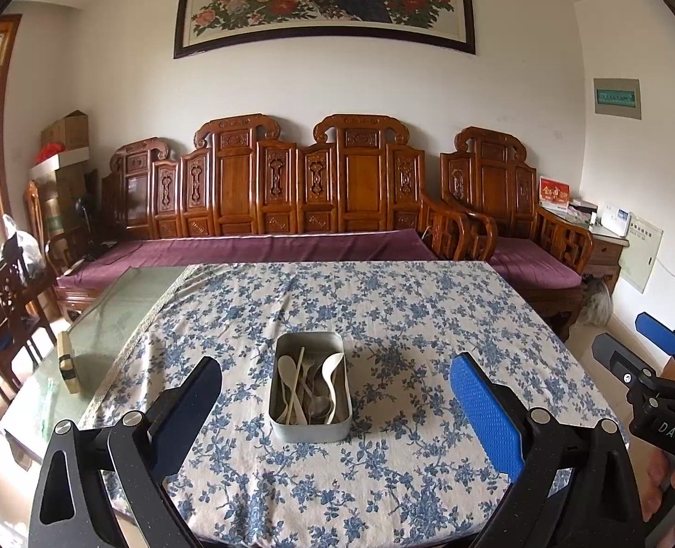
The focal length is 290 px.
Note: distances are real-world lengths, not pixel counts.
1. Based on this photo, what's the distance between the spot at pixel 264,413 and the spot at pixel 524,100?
Just about 211.3 cm.
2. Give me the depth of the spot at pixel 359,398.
About 46.0 cm.
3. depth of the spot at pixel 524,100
It's about 131.2 cm away.
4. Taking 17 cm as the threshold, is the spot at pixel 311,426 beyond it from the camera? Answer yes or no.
Yes
